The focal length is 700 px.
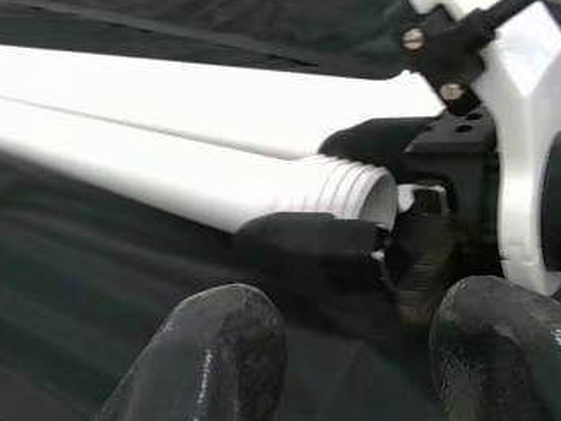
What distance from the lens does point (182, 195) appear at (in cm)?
31.9

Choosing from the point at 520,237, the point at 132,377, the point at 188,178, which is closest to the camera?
the point at 132,377

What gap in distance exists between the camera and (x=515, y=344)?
0.072m

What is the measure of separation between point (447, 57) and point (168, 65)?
228mm

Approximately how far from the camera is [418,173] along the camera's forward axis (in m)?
0.241

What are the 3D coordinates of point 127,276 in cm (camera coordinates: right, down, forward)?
(-6.5, 2.8, 29.5)

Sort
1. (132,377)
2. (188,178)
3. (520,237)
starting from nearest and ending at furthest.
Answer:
(132,377) → (520,237) → (188,178)

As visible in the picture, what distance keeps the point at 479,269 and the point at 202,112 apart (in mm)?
181

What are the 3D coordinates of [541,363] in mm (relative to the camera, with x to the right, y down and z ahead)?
(26, 15, 68)

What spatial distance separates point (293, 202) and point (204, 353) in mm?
201

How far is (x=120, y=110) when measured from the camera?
380 millimetres

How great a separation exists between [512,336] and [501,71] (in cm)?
15.3

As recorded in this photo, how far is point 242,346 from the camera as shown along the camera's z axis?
0.081 meters

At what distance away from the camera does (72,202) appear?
342mm

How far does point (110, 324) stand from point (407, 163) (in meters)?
0.133

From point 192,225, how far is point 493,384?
0.253m

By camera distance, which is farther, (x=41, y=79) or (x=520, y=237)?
(x=41, y=79)

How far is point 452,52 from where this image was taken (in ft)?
0.693

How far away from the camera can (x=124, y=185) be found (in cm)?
34.3

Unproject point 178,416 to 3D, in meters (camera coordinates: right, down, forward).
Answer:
(-0.009, 0.019, 0.064)

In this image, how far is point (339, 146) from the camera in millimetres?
284

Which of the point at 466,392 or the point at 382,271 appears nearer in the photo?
the point at 466,392
